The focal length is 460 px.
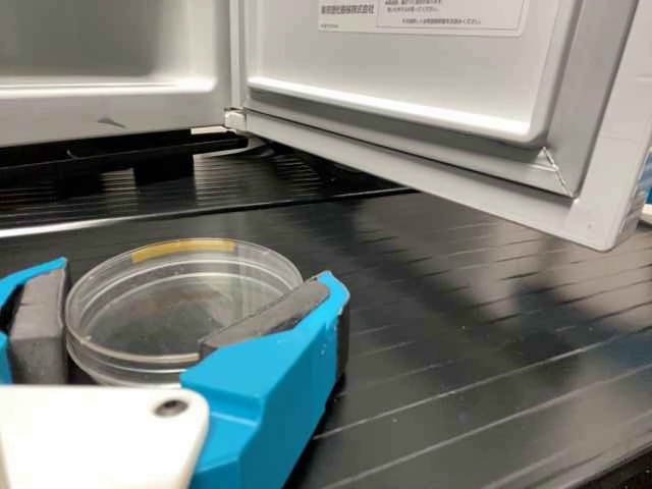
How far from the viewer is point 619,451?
15.4 centimetres

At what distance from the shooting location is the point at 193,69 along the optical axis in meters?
0.438

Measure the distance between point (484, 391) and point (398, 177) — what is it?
0.151 metres

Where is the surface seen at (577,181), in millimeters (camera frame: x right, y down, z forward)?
(113, -26, 204)

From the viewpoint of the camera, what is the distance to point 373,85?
0.948ft

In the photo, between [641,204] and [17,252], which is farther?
[17,252]

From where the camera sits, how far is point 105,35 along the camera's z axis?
0.535 metres

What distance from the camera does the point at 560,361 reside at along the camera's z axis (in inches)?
7.70

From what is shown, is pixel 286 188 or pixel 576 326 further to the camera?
pixel 286 188

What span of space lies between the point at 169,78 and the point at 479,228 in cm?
33.1

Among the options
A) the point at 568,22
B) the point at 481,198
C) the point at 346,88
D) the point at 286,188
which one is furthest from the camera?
the point at 286,188

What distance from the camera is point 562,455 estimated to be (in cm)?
15.1

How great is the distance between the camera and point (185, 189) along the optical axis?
38.1 cm

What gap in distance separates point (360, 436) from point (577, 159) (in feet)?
0.488

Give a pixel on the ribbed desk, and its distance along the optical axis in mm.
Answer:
[490, 306], 234 mm

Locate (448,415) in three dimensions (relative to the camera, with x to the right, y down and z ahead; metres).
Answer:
(0.045, 0.062, 0.165)

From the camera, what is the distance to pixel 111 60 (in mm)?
532

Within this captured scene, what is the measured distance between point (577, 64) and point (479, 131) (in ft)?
0.165

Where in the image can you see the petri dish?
[174,302]
